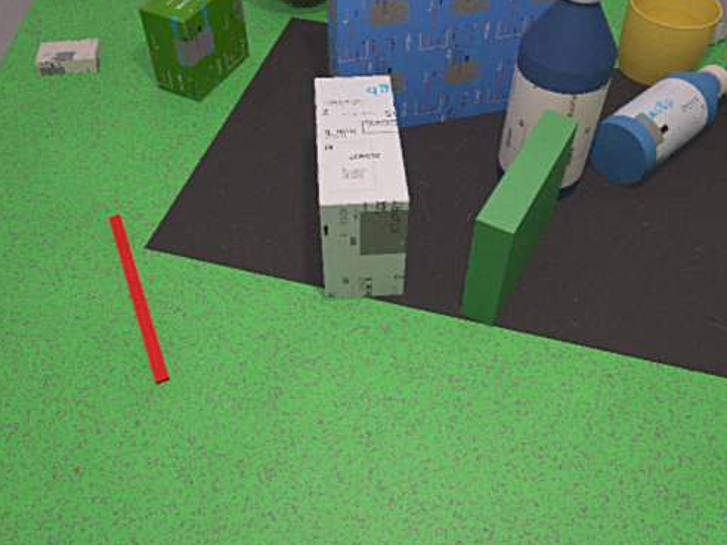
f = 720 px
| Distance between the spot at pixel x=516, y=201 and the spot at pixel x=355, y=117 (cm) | 12.9 |
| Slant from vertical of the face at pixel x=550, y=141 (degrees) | 90 |
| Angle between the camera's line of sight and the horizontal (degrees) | 51 |
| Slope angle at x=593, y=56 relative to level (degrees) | 59 |
